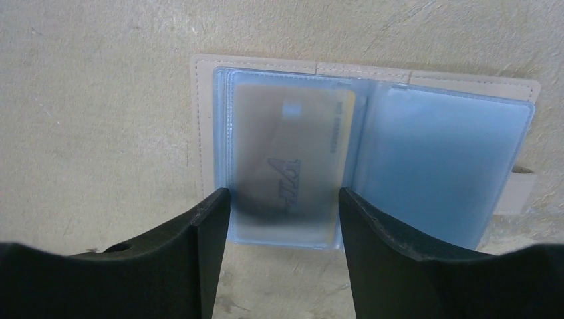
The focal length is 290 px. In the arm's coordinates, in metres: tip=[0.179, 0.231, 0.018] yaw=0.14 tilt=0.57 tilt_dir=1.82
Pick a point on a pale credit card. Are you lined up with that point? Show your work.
Pale credit card: at (292, 119)
Where the gripper would land: (285, 188)
Error right in the picture: about 0.004 m
Error up in the picture: about 0.038 m
Picture right, in the arm's axes = (cos(yaw), sin(yaw)) = (cos(0.14), sin(0.14)) = (0.990, 0.140)
Picture up, in the arm's axes = (-sin(yaw), cos(yaw)) = (-0.140, 0.990)
Move = error right * picture right + error up * picture up = 0.004 * (0.990, 0.140) + 0.038 * (-0.140, 0.990) = (-0.001, 0.038) m
Target = tip + move = (0.179, 0.231) + (-0.001, 0.038) = (0.178, 0.269) m
Length of the move = sqrt((-0.001)^2 + 0.038^2) = 0.038 m
Lined up (within 0.02 m)? 0.038 >= 0.02, so no
